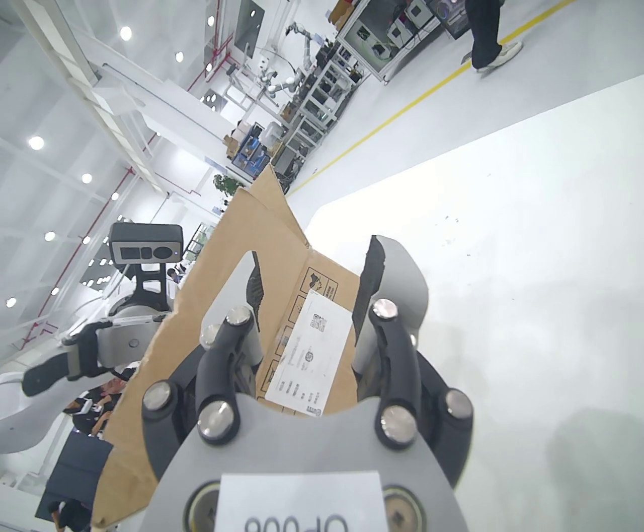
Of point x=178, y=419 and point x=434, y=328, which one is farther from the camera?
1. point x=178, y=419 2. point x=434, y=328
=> 2
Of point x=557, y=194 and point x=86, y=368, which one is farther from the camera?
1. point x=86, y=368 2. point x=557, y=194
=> 2
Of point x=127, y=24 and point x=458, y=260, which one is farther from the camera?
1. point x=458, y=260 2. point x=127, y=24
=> 2
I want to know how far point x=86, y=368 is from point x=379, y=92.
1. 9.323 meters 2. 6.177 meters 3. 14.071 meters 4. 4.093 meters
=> 4
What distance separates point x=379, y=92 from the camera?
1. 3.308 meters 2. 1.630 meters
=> 1
